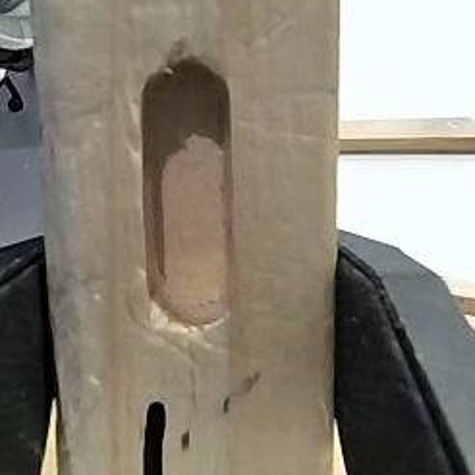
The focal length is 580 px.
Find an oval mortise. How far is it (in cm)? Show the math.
Location: (190, 192)
Edges: (186, 60), (186, 325)
Size in the image = 325 - 60 = 265 px
Actual size ≈ 3.6 cm
Depth = focal length × actual size / size in the image = 580 × 3.6 / 265 = 7.9 cm
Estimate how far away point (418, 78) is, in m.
0.443
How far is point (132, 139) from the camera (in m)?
0.076
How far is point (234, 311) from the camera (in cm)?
8.0
